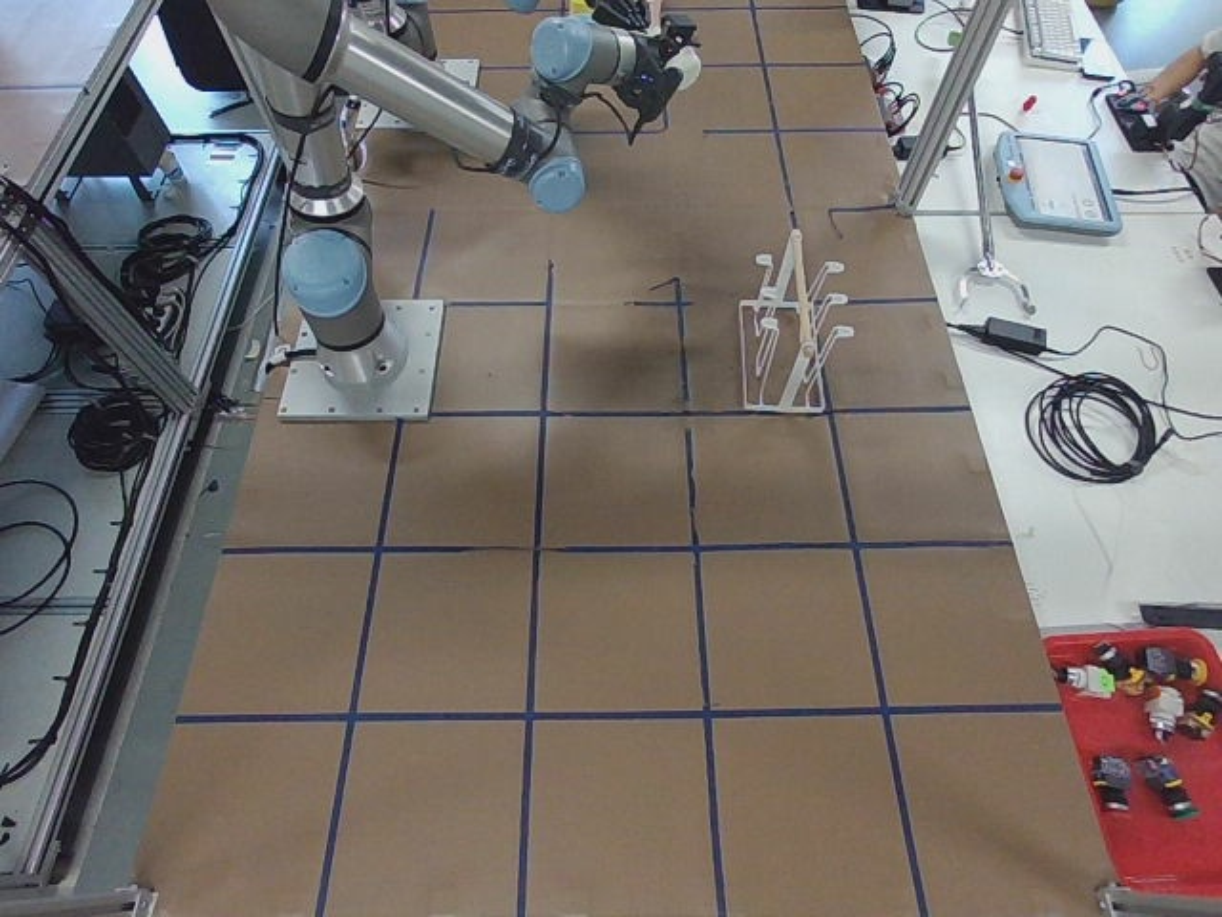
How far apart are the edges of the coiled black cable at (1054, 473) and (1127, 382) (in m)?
0.234
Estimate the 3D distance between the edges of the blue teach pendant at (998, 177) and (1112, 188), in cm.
23.9
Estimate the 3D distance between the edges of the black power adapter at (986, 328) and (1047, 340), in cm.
11.3
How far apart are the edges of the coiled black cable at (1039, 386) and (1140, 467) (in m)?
0.204
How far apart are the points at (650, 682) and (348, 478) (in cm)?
56.7
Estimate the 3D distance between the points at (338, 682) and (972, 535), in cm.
94.3
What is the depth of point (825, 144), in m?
1.511
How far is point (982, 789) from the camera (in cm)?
89.3
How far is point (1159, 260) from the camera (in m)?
1.437
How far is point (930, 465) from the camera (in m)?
1.123
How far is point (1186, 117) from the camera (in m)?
1.535
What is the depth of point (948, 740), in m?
0.922
